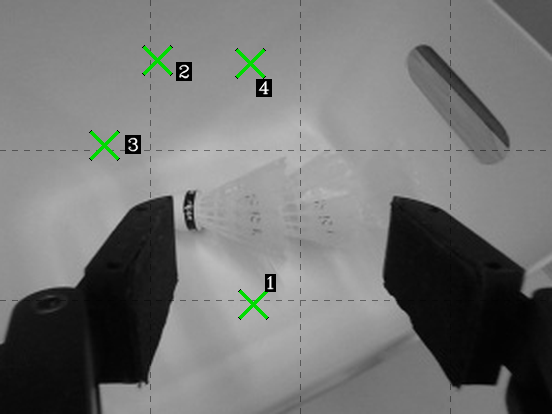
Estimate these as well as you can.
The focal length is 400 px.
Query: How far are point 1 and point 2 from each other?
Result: The distance is about 15.3 cm.
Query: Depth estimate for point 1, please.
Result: About 24.7 cm from the camera.
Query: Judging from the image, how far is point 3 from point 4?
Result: roughly 10.6 cm
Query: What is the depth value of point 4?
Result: That's 25.4 cm.
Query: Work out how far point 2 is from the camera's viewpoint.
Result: Approximately 21.6 cm.
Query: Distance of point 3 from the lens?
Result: Its depth is about 24.4 cm.
